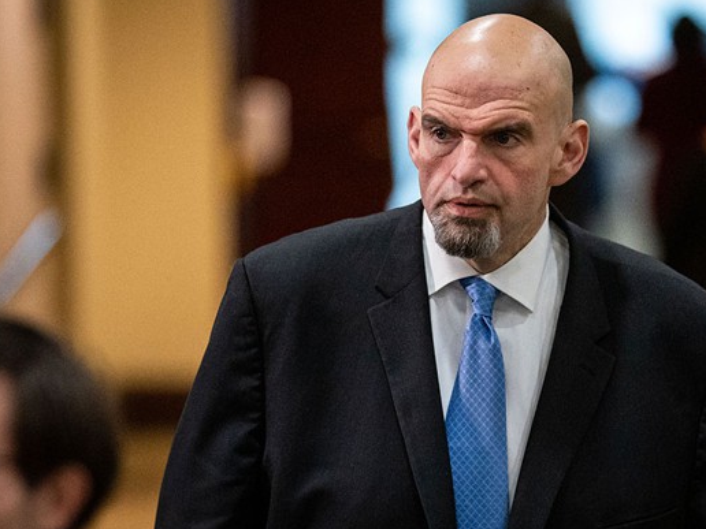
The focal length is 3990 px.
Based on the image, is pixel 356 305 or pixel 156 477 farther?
pixel 156 477

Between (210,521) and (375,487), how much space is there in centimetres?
27

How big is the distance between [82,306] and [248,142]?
1.76 metres

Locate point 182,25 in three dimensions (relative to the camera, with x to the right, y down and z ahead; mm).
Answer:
(-844, -1186, 19770)

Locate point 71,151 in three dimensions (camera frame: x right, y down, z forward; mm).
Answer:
(-1325, -535, 18826)

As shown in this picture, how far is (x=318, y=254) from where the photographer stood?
644 cm

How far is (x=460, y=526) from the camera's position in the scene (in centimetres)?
605

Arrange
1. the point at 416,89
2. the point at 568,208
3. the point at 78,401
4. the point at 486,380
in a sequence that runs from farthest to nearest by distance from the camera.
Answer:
the point at 416,89 → the point at 568,208 → the point at 486,380 → the point at 78,401

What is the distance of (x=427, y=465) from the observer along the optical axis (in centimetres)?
607

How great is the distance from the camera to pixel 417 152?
251 inches

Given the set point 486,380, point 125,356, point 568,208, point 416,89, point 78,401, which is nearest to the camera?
point 78,401

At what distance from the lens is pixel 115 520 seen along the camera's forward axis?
49.9 feet

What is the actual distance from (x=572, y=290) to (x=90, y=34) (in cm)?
1287

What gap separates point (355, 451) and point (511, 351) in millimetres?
323

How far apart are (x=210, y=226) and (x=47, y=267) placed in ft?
5.96

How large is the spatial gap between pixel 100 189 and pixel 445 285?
43.0ft

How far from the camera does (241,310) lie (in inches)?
247

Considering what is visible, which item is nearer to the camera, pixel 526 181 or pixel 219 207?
pixel 526 181

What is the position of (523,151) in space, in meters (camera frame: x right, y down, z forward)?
(0.27, -0.18, 6.29)

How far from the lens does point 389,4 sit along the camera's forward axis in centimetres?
2373

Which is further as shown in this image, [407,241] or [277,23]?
[277,23]

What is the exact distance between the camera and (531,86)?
248 inches

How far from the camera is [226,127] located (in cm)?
2008
